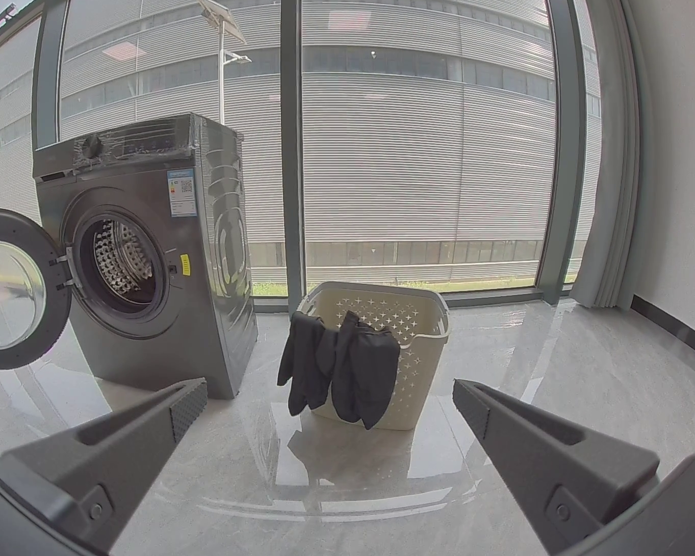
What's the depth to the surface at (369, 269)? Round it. About 132 centimetres.
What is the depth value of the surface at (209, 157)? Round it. About 55 centimetres.
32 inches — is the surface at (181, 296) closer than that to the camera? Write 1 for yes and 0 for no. 1
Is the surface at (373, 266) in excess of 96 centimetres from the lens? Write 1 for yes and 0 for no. 1
